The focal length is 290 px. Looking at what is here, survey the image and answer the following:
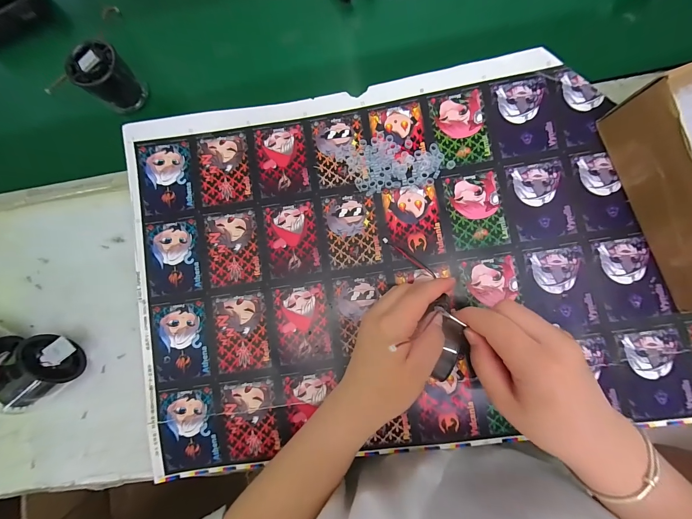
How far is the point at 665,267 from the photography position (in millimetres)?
287

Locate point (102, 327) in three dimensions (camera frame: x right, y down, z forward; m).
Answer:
(-0.278, 0.078, 0.336)

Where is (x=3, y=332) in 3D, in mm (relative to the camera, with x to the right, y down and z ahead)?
(-375, 80, 322)

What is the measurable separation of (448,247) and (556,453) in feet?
0.609

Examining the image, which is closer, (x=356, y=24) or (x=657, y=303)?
(x=657, y=303)

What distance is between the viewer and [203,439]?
1.014 feet

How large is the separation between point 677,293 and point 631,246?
5.7 centimetres

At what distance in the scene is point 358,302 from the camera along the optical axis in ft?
1.033

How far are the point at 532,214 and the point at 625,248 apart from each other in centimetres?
9.5

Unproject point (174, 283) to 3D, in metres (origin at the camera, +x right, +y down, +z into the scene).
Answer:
(-0.190, 0.026, 0.326)

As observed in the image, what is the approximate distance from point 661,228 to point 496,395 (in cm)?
23.6

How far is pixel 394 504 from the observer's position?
0.731ft

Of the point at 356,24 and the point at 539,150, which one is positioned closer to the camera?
the point at 539,150

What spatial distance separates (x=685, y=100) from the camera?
0.906 ft

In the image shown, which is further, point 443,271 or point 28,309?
point 28,309

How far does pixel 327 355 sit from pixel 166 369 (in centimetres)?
17.4

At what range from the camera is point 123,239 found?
0.340 meters

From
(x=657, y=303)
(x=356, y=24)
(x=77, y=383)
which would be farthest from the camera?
(x=356, y=24)

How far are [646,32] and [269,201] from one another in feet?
1.730

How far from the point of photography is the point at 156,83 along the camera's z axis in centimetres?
37.5

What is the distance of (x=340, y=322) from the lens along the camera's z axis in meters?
0.313

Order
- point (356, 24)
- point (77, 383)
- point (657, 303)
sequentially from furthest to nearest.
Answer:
1. point (356, 24)
2. point (77, 383)
3. point (657, 303)

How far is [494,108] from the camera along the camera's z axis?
319 millimetres
